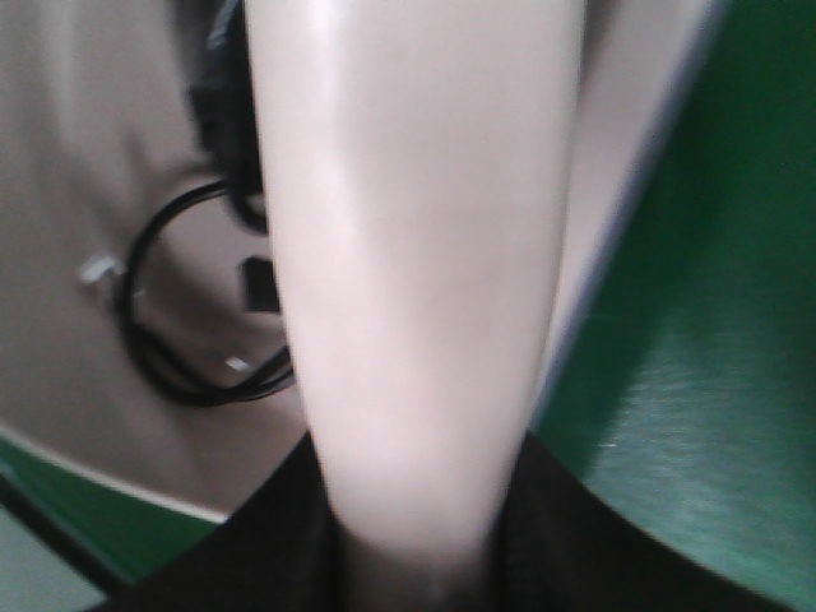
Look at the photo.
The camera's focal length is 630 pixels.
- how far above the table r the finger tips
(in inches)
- 2.8 inches
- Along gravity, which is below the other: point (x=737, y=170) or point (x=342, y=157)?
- point (x=737, y=170)
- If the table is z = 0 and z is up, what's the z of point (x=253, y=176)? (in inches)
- 0.8 inches
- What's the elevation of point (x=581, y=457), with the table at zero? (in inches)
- 0.0 inches
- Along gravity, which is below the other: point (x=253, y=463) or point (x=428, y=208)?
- point (x=253, y=463)
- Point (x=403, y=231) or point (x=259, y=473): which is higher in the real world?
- point (x=403, y=231)
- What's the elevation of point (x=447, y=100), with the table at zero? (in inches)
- 3.8 inches
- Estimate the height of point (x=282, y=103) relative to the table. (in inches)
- 3.9 inches
